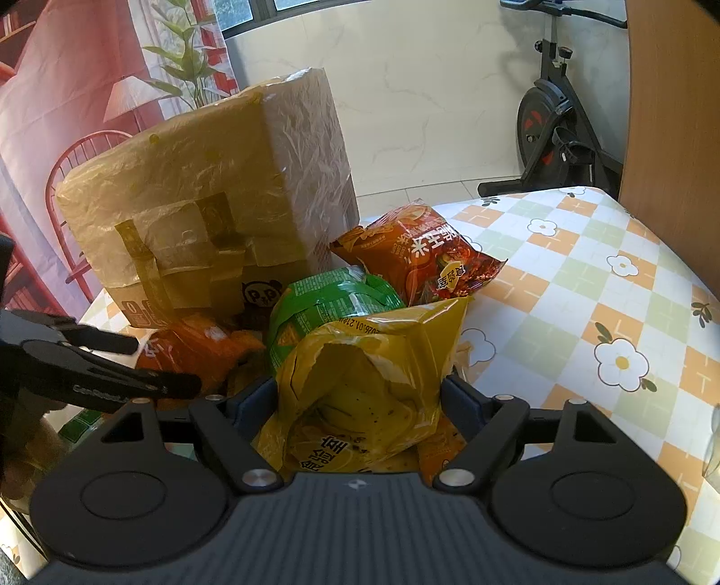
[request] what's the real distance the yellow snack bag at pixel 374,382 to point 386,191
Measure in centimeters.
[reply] 162.0
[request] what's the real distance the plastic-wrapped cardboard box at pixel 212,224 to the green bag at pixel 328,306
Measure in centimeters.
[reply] 12.1
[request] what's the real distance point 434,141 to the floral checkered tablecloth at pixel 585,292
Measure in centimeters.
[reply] 140.4
